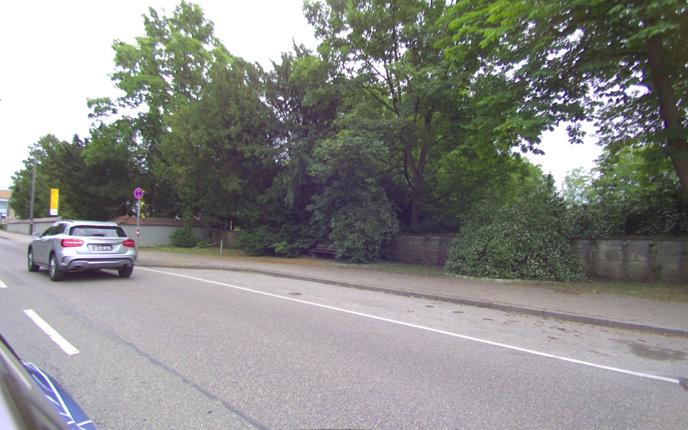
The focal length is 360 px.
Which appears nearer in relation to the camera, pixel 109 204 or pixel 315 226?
pixel 315 226

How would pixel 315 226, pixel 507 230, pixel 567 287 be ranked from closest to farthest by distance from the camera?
pixel 567 287, pixel 507 230, pixel 315 226

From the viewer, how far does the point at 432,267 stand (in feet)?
45.6

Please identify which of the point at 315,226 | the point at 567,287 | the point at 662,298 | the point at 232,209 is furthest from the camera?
the point at 232,209

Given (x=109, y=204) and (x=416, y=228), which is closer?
(x=416, y=228)

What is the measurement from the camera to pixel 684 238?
10228mm

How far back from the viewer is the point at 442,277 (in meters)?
11.3

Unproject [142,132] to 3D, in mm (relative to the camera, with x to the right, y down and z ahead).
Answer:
(-12507, -5083, 22825)

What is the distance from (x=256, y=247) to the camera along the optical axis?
17.9m

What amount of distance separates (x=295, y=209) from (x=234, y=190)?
3.92 metres

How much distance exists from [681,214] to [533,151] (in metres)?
4.84

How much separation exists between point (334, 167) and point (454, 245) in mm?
5021

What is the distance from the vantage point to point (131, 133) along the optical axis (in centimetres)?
2081

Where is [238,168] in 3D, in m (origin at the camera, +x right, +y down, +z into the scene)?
(-5.18, -2.30, 18.48)

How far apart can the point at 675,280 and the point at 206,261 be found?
53.9 feet

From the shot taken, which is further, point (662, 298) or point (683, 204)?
point (683, 204)

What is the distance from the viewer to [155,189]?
25.5 meters

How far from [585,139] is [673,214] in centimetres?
335

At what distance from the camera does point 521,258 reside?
10.6 metres

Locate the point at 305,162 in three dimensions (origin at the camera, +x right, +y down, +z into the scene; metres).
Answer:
(-1.35, -2.03, 14.54)

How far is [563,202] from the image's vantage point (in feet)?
43.9

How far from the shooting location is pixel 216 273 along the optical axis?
1185cm

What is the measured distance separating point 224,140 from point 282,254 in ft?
18.6
